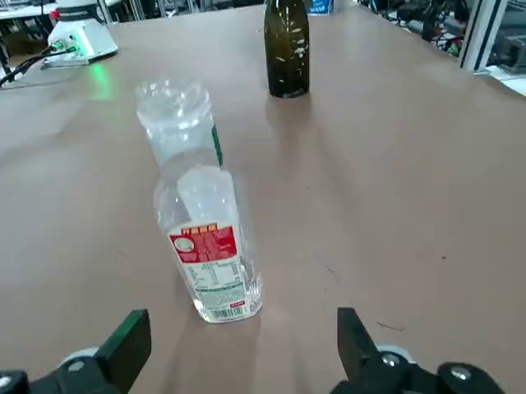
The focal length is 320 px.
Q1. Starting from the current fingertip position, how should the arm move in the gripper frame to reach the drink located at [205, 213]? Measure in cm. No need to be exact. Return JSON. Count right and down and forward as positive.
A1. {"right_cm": -3, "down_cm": -4, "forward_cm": 5}

